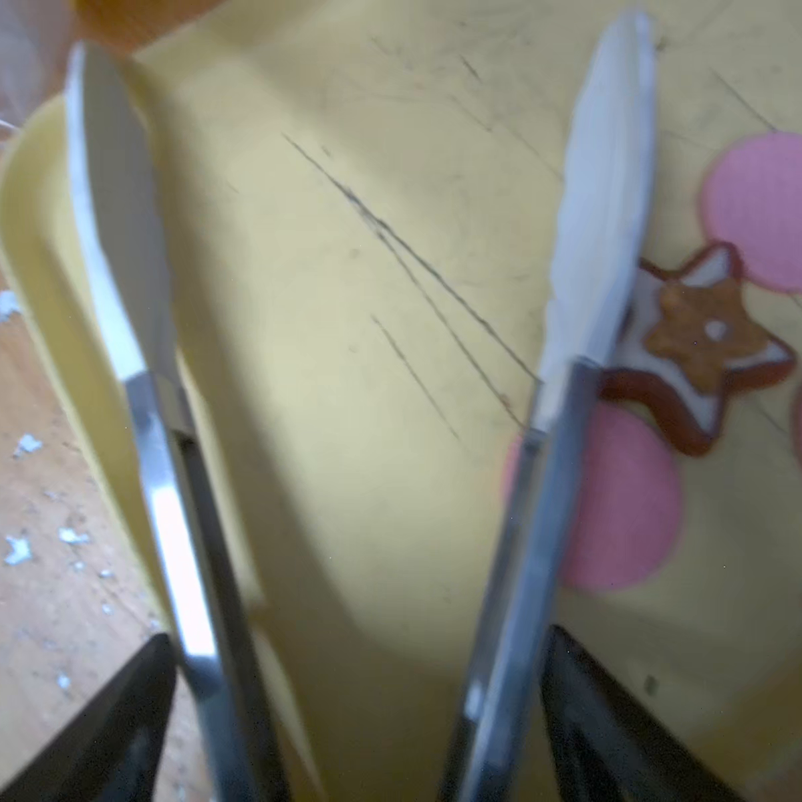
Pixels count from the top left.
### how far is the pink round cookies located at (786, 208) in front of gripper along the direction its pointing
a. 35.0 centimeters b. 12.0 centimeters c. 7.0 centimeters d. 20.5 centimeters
c

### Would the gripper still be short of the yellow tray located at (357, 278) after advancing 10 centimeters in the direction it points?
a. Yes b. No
b

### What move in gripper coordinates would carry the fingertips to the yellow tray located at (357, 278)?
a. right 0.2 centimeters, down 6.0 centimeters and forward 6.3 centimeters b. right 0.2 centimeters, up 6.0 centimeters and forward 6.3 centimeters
b

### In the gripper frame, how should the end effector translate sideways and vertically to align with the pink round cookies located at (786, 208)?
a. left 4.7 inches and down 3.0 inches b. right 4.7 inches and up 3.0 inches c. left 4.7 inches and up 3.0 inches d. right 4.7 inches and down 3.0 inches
b

